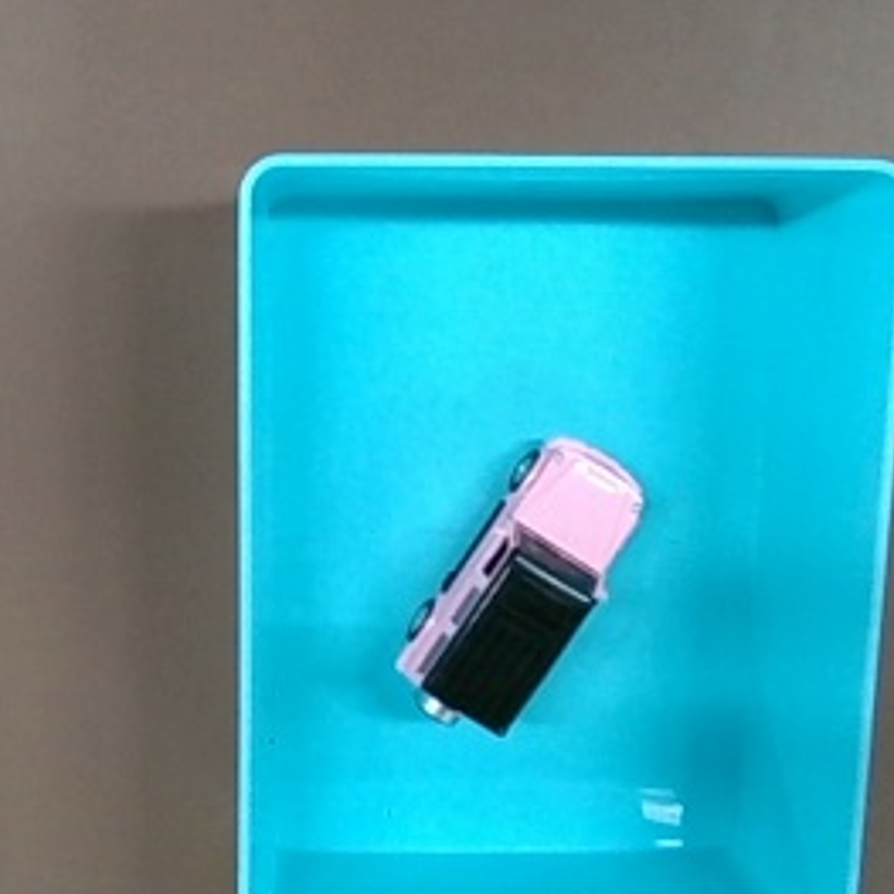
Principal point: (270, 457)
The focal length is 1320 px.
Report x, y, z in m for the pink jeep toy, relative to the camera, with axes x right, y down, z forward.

(0.089, 0.076, 0.546)

